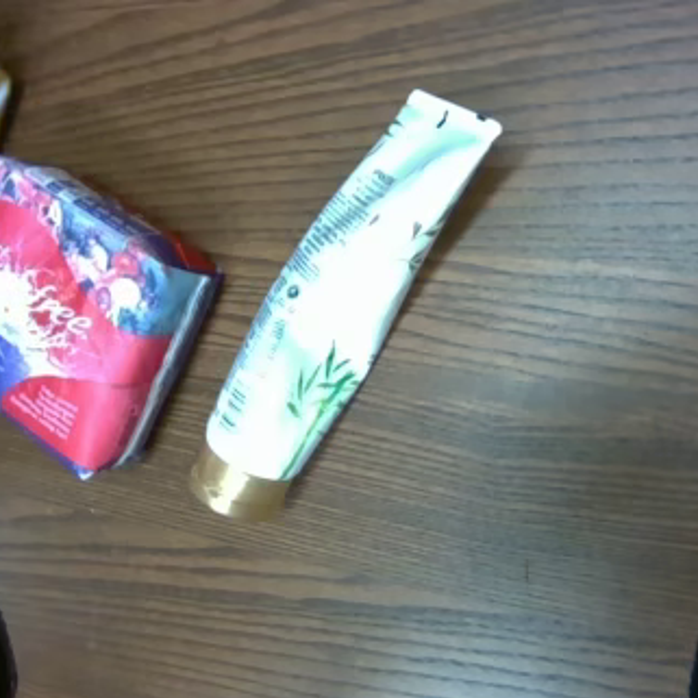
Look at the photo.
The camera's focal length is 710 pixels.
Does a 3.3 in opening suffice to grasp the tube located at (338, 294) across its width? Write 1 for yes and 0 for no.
1
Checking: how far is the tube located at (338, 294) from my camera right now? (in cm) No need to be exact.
The z-distance from the camera to the tube located at (338, 294) is 31 cm.
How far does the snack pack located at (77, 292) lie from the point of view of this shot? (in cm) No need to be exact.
The distance between the lens and the snack pack located at (77, 292) is 33 cm.
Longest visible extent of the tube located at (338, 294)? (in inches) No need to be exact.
Based on the photo, the length of the tube located at (338, 294) is estimated at 8 in.
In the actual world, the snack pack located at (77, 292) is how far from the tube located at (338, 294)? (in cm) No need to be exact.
From the snack pack located at (77, 292) to the tube located at (338, 294) it is 13 cm.
